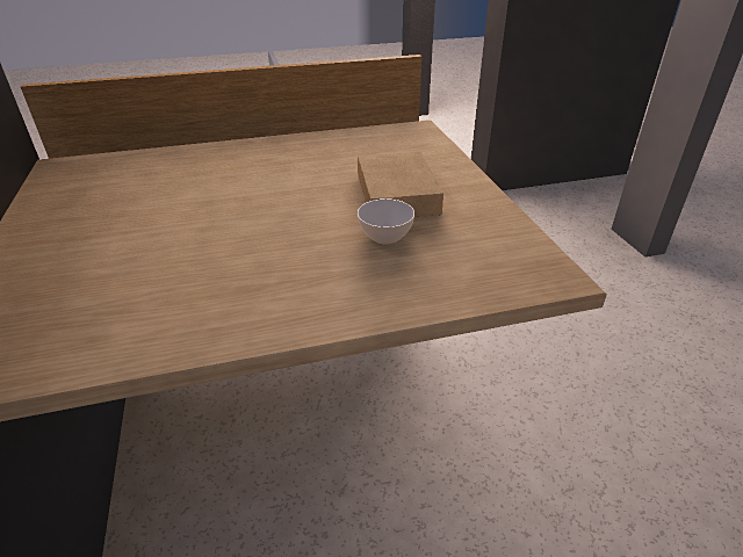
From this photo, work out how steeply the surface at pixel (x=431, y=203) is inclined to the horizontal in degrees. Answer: 90 deg.
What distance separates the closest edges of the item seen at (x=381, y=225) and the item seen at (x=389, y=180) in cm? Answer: 0.9cm.
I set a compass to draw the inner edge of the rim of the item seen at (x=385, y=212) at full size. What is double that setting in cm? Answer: 9.6cm.
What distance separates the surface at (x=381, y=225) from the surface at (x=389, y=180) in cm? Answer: 11.0cm.
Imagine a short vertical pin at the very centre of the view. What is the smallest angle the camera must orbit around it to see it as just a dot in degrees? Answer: 54 deg.
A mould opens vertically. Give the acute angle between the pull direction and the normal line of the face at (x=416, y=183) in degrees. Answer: 0 deg.
